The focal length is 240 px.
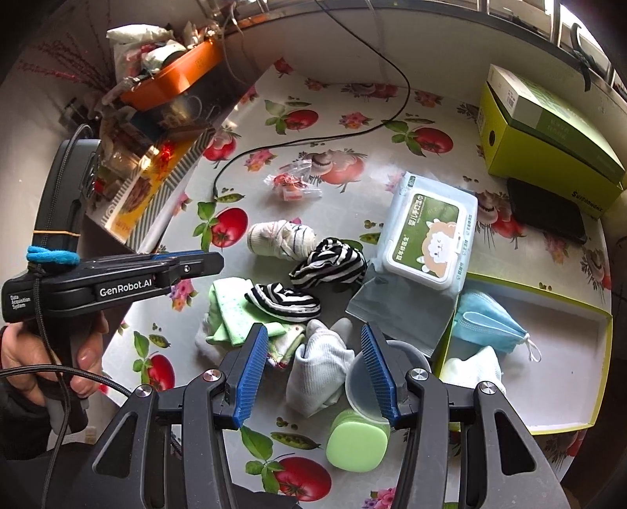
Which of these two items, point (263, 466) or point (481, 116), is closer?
point (263, 466)

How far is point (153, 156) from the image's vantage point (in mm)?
526

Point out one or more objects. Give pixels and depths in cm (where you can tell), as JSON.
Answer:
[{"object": "clear lid", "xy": [363, 386]}, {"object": "black phone", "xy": [545, 213]}, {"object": "small plastic bag", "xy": [292, 184], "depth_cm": 30.4}, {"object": "white cloth", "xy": [472, 370], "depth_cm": 16.7}, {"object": "black cable", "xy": [313, 139]}, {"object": "green carton", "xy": [549, 133]}]

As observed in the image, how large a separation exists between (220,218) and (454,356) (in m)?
0.367

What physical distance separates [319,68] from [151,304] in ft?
1.891

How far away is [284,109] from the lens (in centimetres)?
41.7

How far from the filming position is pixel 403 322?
207 millimetres

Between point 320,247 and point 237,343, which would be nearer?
point 237,343

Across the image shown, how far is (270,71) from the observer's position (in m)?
0.383

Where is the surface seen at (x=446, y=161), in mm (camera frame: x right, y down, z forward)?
(199, -156, 296)

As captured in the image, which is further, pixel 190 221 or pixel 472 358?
pixel 190 221

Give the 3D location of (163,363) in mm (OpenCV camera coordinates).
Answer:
(-224, 146, 290)

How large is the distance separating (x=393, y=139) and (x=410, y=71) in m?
0.183

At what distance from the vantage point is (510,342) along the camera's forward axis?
175 millimetres

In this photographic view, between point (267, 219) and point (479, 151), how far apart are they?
357mm

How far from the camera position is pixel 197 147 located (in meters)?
0.440

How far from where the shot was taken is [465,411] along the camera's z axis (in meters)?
0.061

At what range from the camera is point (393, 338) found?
20.9 cm
